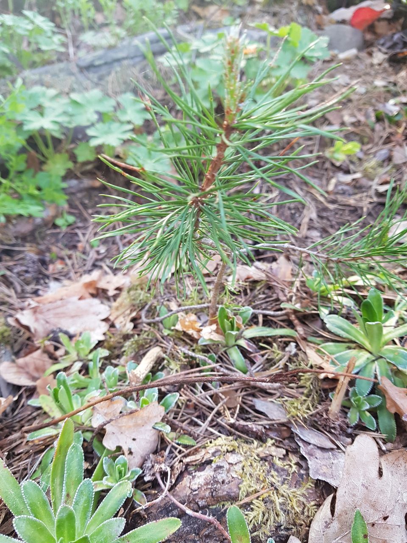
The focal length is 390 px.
- Distance of the red object from the lens, in cm? Answer in JSON.
- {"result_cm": 68.3}
- Estimate depth: the spot at pixel (268, 424). (in cm) Answer in JSON.
- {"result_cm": 28.8}
- Camera distance of the gray stone seen at (343, 38), in cm? Answer in JSON.
- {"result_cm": 69.6}
- Please estimate how far the gray stone seen at (343, 38) lies from the small twig on soil seen at (193, 381). (in cm) Answer in JSON.
- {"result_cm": 69.6}
